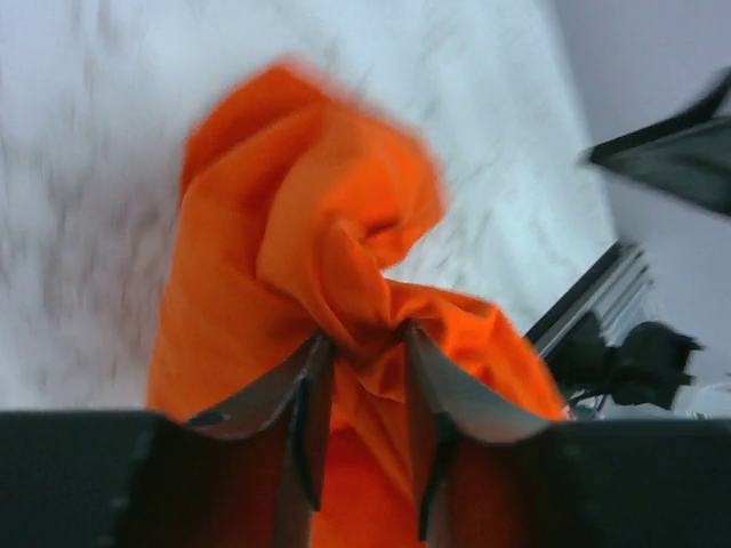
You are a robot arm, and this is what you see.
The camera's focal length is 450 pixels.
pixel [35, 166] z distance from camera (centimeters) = 28
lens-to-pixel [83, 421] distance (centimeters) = 3
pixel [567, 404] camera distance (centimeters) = 61
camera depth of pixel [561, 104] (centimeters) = 65
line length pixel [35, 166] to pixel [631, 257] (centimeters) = 81
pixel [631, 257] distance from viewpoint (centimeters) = 75
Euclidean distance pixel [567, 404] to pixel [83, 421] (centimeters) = 66
